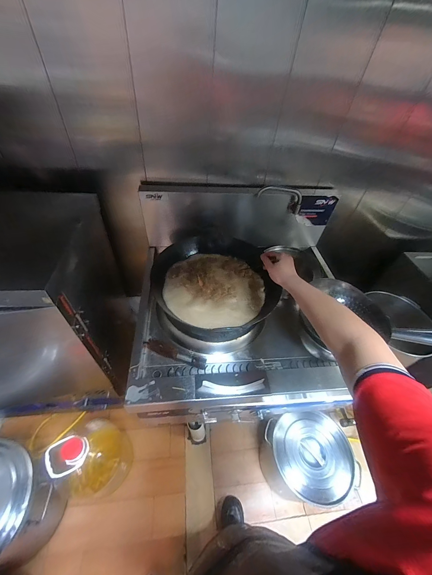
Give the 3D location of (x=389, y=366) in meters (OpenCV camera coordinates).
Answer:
(0.239, 0.108, 0.317)

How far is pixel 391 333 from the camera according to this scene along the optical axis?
0.780 meters

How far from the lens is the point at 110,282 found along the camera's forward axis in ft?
3.703

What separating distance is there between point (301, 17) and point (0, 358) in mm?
1884

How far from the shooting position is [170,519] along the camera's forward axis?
3.708ft

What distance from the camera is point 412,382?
293mm

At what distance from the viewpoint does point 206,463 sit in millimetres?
1279

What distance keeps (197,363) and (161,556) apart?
99.3 centimetres

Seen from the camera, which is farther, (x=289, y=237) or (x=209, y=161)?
(x=289, y=237)

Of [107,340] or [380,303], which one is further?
[380,303]

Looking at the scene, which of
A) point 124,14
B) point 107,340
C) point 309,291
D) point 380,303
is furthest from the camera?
point 380,303

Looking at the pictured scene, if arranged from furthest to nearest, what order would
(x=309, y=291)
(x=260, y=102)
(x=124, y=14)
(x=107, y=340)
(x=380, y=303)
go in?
(x=380, y=303), (x=107, y=340), (x=260, y=102), (x=124, y=14), (x=309, y=291)

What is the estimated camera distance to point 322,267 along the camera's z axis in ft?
3.871

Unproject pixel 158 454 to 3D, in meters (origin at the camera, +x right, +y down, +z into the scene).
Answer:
(-0.321, 0.940, 1.292)

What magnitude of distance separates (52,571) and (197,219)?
1.844m

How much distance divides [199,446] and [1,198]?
1.493 m

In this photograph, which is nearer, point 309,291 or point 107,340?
point 309,291

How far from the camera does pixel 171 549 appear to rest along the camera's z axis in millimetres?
1060

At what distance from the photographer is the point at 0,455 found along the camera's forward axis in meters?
0.890

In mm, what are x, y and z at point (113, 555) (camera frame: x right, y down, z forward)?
(-458, 1193, 1023)

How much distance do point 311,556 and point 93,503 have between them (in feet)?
4.356

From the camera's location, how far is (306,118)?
140.0cm

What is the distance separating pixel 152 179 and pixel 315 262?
0.880 meters
